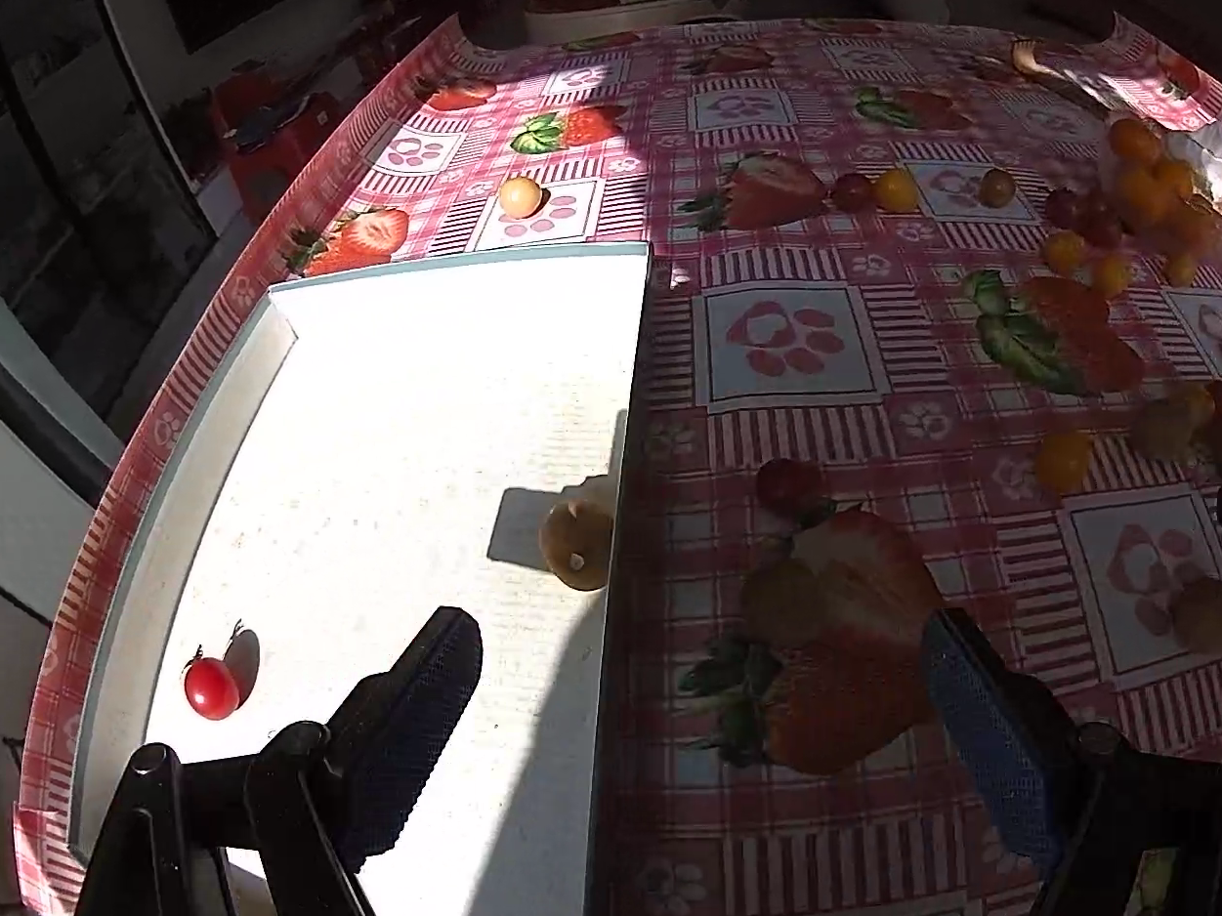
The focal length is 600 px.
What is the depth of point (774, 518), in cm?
19.7
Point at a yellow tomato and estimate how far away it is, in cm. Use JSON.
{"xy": [897, 191], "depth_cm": 28.2}
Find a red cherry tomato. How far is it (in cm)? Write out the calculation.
Pixel: (788, 486)
Endpoints: (755, 489), (823, 489)
Size in the image = 823 - 755 = 68 px
Physical size ≈ 2.2 cm
Depth = focal length × physical size / size in the image = 600 × 2.2 / 68 = 19.4 cm
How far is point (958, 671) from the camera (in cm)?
9.2
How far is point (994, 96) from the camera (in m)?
0.399
